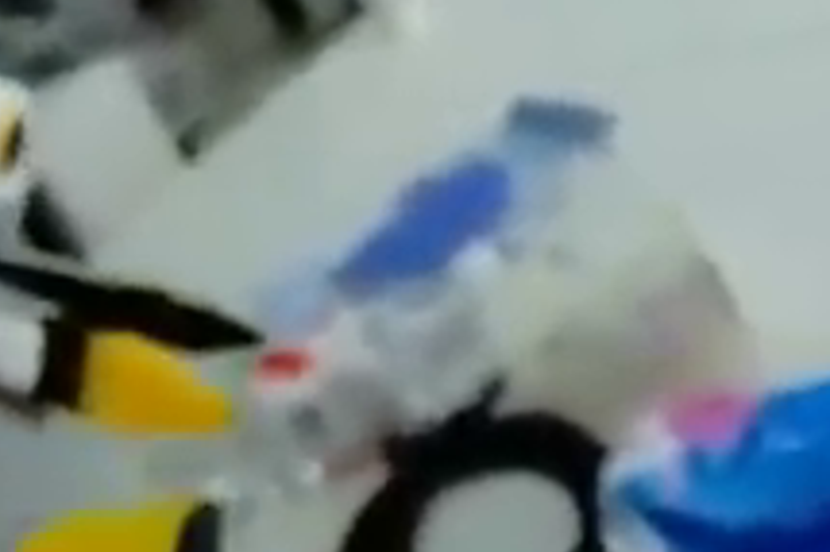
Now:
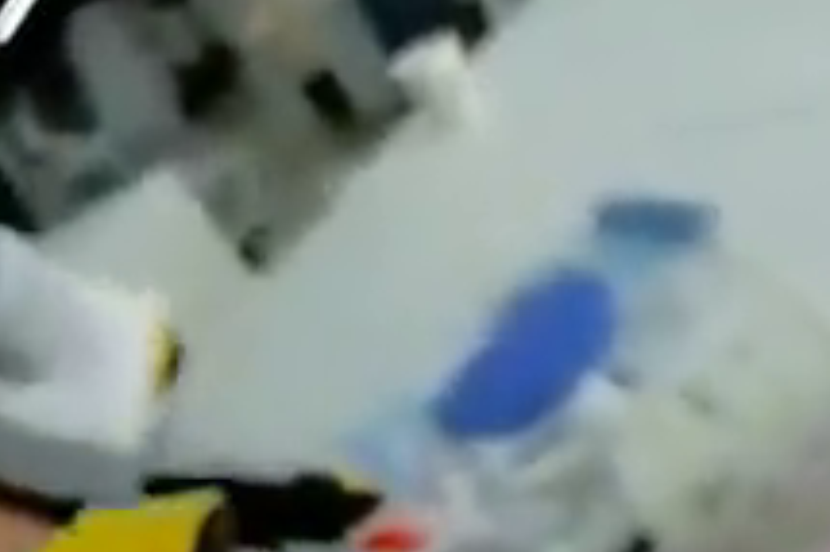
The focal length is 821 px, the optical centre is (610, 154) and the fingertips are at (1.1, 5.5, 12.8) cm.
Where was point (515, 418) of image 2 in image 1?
[405, 279]
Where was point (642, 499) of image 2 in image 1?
[501, 347]
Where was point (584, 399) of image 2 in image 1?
[468, 264]
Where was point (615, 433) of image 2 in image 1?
[488, 293]
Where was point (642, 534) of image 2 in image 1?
[497, 376]
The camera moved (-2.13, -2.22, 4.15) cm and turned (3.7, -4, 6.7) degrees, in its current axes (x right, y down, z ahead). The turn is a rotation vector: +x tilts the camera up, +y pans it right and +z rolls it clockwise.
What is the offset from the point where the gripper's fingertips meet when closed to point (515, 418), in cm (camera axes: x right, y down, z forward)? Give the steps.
Same point in image 1: (405, 279)
Lens distortion: too large to triangulate
Depth by eye ≈ 36.0 cm
Right of the camera ≈ -4.3 cm
Down from the camera ≈ 12.1 cm
From the fingertips = (right, down, depth) - fingertips = (-4.3, 12.1, 36.0) - (1.1, 5.5, 12.8) = (-5.4, 6.6, 23.2) cm
Between the fingers? no
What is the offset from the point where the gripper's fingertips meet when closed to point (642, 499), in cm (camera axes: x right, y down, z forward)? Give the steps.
Same point in image 1: (501, 347)
Lens distortion: too large to triangulate
Depth by eye ≈ 23.4 cm
Right of the camera ≈ 1.0 cm
Down from the camera ≈ 10.5 cm
From the fingertips = (right, down, depth) - fingertips = (1.0, 10.5, 23.4) - (1.1, 5.5, 12.8) = (-0.1, 5.0, 10.6) cm
Between the fingers? no
